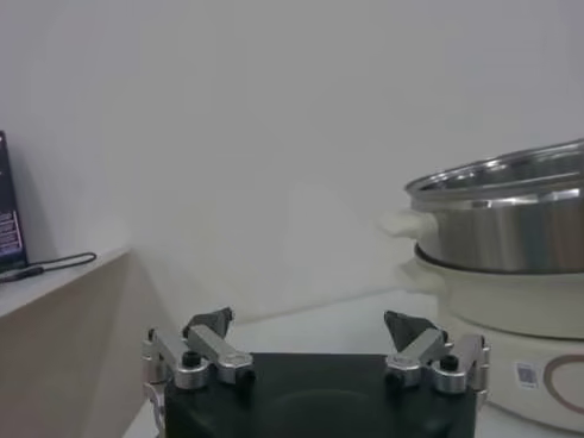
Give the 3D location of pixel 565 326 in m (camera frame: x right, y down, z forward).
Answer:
(0.213, 0.084, 0.300)

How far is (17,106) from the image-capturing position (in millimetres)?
745

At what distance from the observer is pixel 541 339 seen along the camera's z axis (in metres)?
0.316

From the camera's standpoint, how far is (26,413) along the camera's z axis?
821 mm

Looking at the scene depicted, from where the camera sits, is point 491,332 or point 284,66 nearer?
point 491,332

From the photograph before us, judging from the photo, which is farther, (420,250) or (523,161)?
(523,161)

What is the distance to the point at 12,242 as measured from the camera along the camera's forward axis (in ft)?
2.357

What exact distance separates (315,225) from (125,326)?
432 mm

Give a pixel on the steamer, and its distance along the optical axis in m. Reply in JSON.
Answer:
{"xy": [554, 245], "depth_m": 0.289}

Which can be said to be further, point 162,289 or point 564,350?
point 162,289

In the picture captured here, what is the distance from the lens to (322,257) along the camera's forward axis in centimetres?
74.5

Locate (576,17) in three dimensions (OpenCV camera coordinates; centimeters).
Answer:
(48.9, -34.6, 66.4)

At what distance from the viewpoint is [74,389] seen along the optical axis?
31.75 inches

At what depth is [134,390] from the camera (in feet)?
2.632

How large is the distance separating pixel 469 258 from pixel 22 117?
32.22 inches

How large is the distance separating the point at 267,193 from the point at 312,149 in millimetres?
117

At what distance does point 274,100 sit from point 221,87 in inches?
3.91

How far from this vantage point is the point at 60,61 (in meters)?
0.731
